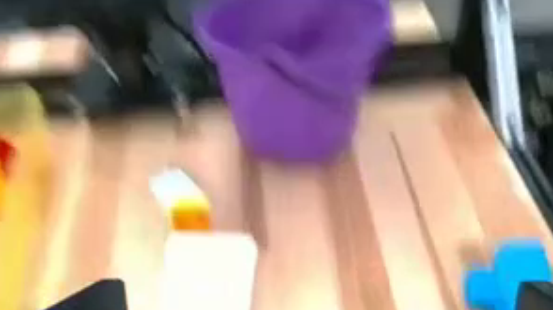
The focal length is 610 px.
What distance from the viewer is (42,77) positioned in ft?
2.31

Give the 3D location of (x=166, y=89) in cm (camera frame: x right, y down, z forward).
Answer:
(-11.5, -6.8, 64.5)

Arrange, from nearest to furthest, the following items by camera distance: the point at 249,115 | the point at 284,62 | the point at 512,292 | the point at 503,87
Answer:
the point at 512,292 < the point at 284,62 < the point at 249,115 < the point at 503,87

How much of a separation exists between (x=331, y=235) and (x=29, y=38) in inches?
20.34

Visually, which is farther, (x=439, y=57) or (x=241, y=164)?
(x=439, y=57)

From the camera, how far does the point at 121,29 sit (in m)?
0.61

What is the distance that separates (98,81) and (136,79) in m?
0.05

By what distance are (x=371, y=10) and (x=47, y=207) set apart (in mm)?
337

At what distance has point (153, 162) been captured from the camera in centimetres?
59.2

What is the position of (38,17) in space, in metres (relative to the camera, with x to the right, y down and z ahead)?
(-0.108, -0.062, 0.281)

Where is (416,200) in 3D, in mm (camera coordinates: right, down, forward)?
(122, 40, 533)

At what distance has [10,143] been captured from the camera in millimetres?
602

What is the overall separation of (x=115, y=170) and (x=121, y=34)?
0.14m

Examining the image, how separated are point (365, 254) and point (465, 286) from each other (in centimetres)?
8.4

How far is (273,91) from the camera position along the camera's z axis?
490mm

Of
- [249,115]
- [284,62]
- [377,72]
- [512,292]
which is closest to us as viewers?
[512,292]

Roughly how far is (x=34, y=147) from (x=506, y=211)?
0.42 meters

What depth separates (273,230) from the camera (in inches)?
20.19

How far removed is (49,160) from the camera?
59.6cm

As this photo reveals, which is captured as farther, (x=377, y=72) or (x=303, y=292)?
(x=377, y=72)

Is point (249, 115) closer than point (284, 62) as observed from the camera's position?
No

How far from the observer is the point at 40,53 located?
29.96 inches

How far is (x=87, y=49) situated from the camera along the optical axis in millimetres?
740
